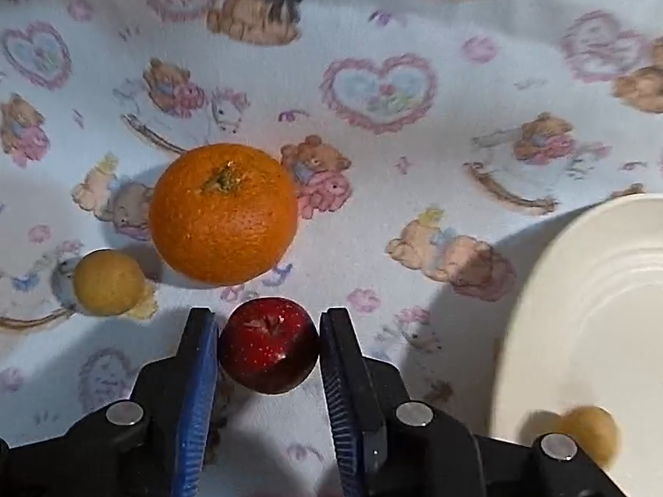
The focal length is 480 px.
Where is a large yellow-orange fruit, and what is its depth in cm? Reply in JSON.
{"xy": [222, 204], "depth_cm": 14.7}
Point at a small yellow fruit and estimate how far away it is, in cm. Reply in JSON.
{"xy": [109, 283], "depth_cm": 15.1}
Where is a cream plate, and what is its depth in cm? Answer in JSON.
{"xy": [661, 314], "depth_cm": 13.5}
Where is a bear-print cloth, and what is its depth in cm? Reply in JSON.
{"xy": [426, 28], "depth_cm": 13.0}
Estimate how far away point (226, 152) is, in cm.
15.9
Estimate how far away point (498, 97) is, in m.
0.140
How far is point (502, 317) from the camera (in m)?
0.153
